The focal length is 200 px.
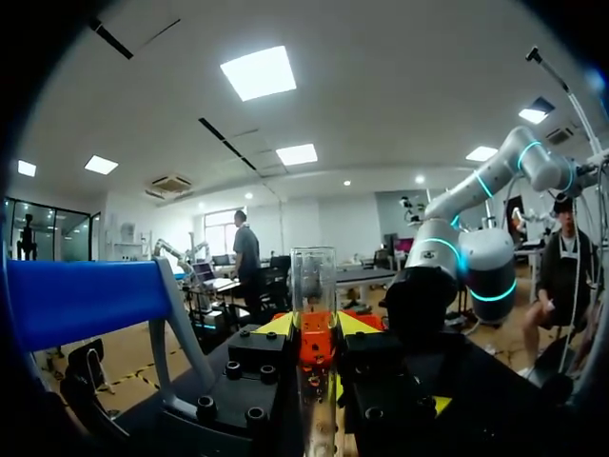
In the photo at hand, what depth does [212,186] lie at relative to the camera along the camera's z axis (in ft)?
12.976

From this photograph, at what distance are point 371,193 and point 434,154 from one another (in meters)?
2.279

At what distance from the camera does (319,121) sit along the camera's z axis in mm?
2292

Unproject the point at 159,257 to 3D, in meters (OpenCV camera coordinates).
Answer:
(-0.199, 0.024, 0.202)

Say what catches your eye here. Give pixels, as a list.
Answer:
- tube [314,282]

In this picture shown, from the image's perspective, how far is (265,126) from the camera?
2.251 meters

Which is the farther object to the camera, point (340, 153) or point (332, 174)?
point (332, 174)

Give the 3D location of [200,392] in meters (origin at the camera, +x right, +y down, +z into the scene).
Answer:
(-0.228, 0.308, 0.265)

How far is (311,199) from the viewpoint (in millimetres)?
5365

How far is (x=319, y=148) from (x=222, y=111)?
166.9 cm

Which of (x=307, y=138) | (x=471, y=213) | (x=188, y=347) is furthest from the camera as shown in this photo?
(x=471, y=213)

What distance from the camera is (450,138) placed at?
2.527 m

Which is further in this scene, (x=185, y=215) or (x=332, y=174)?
(x=185, y=215)

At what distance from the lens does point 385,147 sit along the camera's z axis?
3.027m

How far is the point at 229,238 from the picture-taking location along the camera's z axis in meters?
5.498

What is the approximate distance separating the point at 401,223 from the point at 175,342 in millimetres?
5560

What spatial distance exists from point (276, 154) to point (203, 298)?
8.181ft

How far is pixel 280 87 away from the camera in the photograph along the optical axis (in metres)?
1.536
